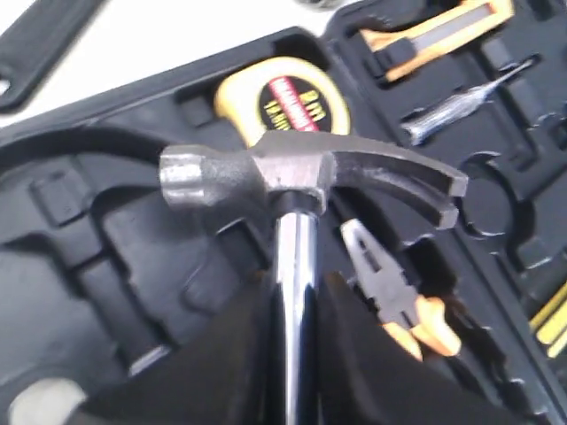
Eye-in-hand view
the point at <544, 24> ↔ the yellow tape measure located at <283, 97> distance (meters): 0.236
camera range to the point at <384, 61> (meters): 0.250
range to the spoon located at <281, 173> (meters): not visible
